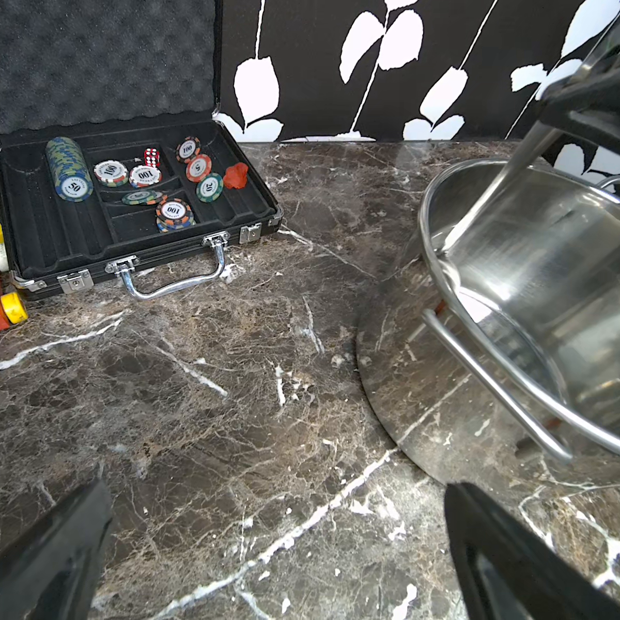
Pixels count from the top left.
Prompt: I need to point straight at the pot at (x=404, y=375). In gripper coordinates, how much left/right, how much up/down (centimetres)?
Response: 10.3 centimetres right; 8.6 centimetres down

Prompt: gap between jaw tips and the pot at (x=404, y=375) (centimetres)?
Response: 20.7 centimetres

